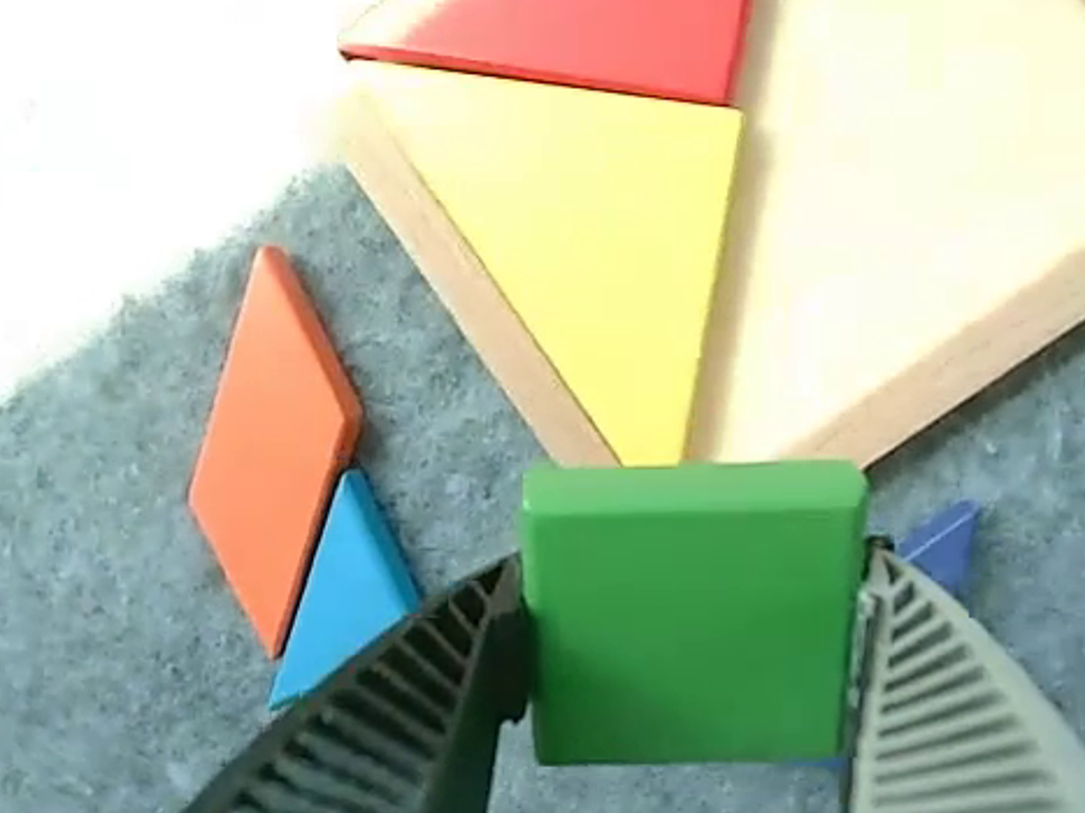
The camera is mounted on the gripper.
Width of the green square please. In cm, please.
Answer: 3.5 cm
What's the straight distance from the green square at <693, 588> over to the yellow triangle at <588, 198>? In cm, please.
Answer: 8.4 cm
